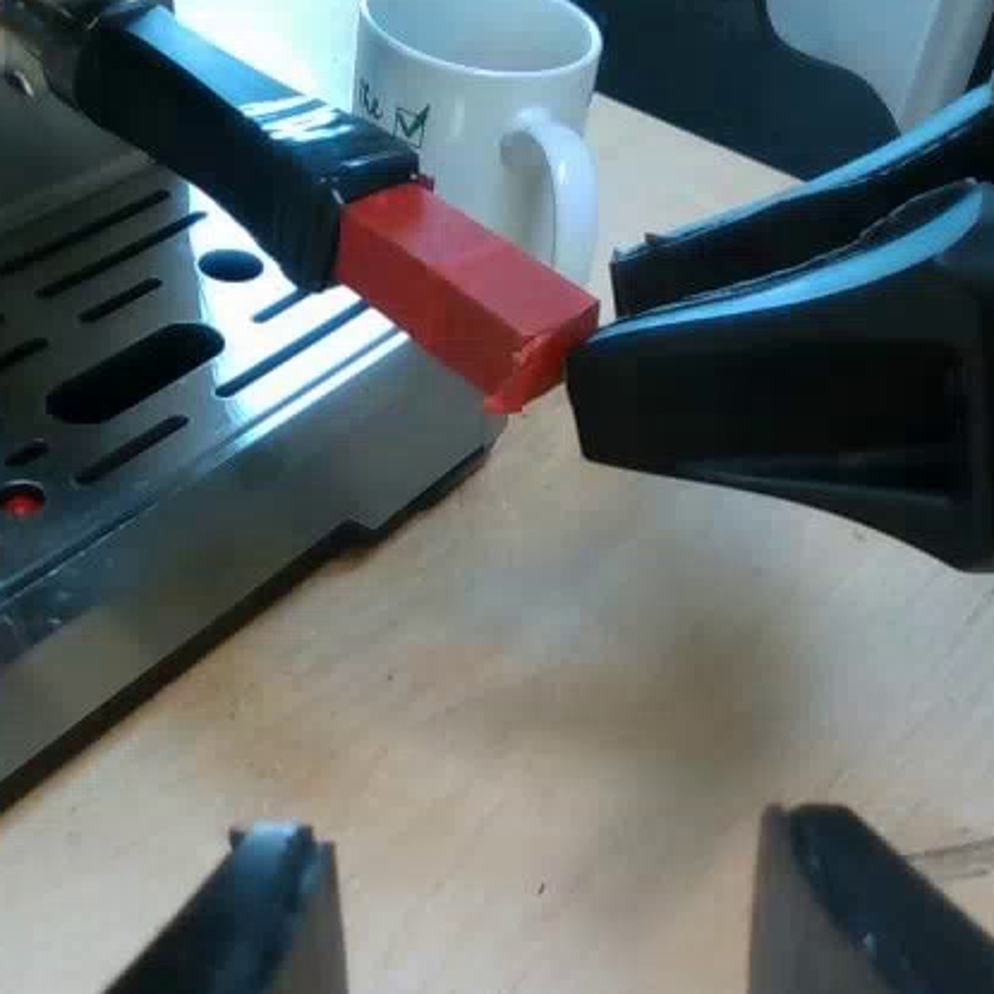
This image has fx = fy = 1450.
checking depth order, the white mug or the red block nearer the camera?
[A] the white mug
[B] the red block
[B]
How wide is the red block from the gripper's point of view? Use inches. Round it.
1 inch
